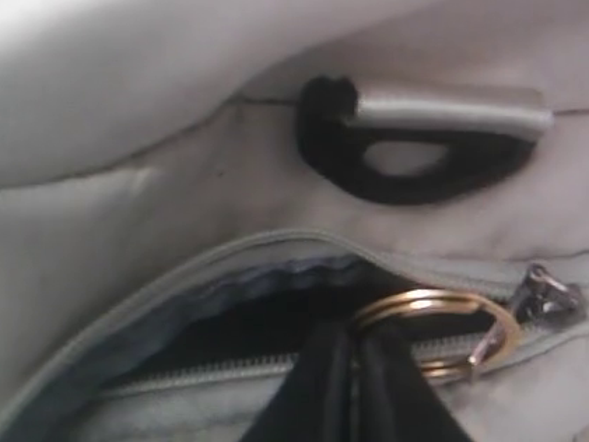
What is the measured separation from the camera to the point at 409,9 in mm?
105

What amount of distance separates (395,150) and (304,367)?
0.152ft

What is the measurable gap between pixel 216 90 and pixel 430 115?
0.036m

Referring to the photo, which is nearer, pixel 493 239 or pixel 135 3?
pixel 135 3

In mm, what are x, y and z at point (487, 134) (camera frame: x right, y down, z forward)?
(34, -15, 120)

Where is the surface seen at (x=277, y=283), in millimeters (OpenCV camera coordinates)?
(-3, 12, 135)

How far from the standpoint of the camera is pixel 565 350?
0.488 ft

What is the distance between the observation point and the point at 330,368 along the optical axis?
99 millimetres

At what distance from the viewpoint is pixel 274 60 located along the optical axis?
10.9 cm

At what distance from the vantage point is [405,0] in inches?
4.08

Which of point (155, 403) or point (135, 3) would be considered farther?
point (155, 403)

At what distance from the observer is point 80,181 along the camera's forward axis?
107 millimetres

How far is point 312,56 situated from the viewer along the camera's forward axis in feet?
0.369

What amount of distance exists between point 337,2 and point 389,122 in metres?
0.022

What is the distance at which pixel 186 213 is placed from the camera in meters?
0.123

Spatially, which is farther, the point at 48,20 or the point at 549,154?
the point at 549,154

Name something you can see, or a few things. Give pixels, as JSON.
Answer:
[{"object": "thin brass ring", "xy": [434, 297]}]
